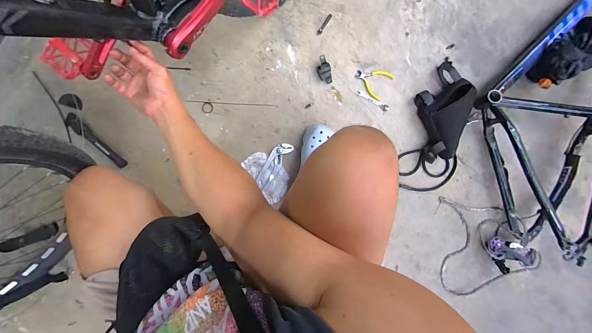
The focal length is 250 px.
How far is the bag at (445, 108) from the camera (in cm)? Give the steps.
Edge pixels: (456, 69), (426, 152)
Actual size across the line of sight ≈ 28.0 cm
Size in pixels = √((456 − 426)² + (152 − 69)²) = 88 px
Depth = focal length × actual size / size in pixels = 250 × 28.0 / 88 = 79.5 cm
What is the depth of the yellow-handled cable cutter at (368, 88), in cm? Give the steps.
Edge pixels: (355, 75), (394, 78)
Actual size across the line of sight ≈ 12.8 cm
Size in pixels = √((394 − 355)² + (78 − 75)²) = 39 px
Depth = focal length × actual size / size in pixels = 250 × 12.8 / 39 = 82.1 cm
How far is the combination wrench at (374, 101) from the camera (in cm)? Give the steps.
Edge pixels: (356, 92), (388, 109)
Actual size across the line of sight ≈ 11.7 cm
Size in pixels = √((388 − 356)² + (109 − 92)²) = 36 px
Depth = focal length × actual size / size in pixels = 250 × 11.7 / 36 = 81.2 cm
